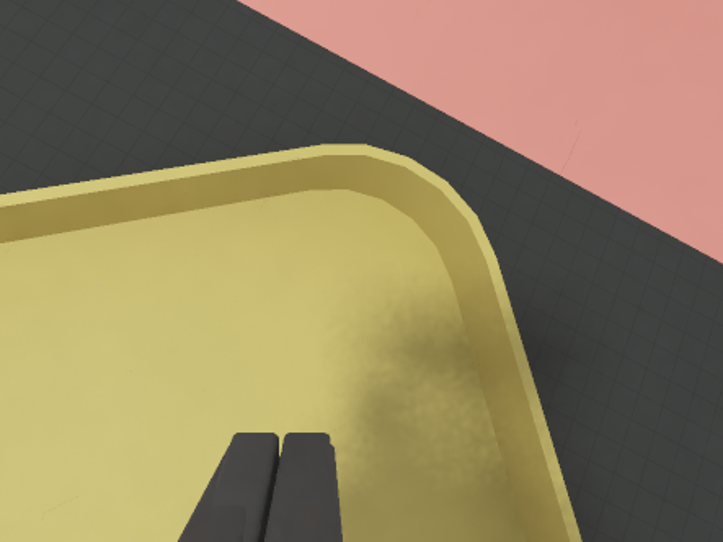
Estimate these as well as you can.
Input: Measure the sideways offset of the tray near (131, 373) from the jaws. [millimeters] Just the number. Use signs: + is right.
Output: -64
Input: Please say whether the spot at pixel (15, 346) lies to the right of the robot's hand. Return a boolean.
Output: false
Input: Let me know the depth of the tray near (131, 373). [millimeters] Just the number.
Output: 212
